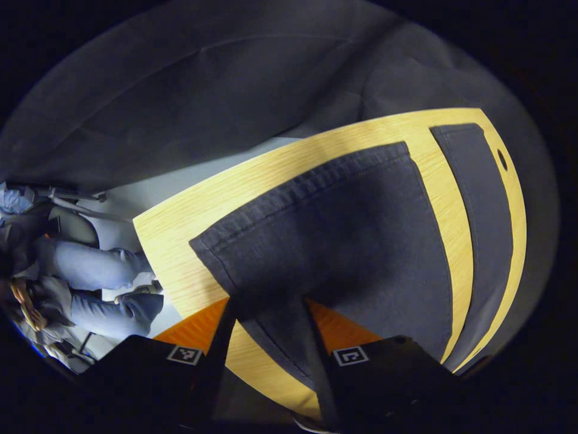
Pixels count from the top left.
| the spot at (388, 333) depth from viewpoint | 5.9 in |
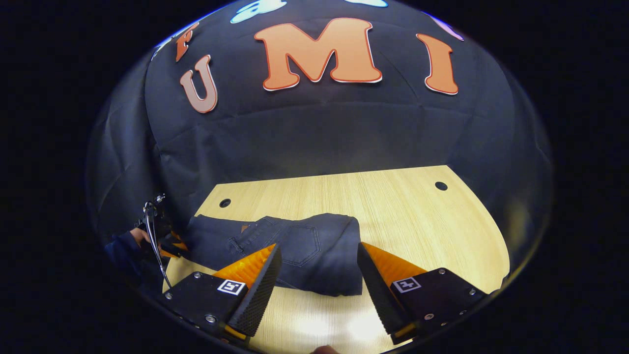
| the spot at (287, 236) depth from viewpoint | 13.4 in |
